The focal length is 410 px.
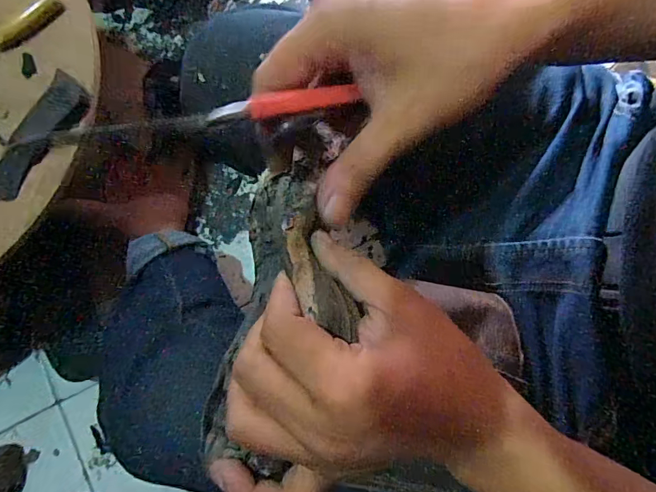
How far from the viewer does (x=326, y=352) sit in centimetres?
17.9

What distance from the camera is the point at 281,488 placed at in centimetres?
19.9

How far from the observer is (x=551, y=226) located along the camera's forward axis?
30.4cm

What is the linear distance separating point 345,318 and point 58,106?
1.363ft

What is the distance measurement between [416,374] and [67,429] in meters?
0.785

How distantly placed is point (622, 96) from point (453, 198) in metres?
0.147

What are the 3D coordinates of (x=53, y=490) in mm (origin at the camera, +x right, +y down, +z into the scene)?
(-450, 403, 724)

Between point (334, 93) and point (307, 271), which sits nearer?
point (334, 93)

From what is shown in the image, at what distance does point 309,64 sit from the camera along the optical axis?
0.597ft

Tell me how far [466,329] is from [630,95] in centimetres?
21.8

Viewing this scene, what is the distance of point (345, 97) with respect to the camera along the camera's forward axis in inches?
7.58

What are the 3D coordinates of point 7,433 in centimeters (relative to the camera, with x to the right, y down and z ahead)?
(-53.8, 31.6, 73.8)

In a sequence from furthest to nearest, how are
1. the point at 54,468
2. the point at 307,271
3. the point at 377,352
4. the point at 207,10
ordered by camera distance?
the point at 207,10
the point at 54,468
the point at 307,271
the point at 377,352

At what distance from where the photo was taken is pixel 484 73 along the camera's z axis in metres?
0.175

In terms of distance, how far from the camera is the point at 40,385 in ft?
2.476

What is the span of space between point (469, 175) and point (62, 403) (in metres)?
0.775

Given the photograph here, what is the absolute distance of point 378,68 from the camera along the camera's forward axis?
0.176 meters

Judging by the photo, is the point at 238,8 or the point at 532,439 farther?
the point at 238,8

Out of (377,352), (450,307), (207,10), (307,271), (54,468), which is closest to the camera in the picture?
(377,352)

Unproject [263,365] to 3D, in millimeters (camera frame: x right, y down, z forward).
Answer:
(-29, 54, 192)

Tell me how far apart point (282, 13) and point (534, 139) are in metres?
0.671

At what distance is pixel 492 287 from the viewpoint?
316 millimetres

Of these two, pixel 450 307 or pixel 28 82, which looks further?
pixel 28 82
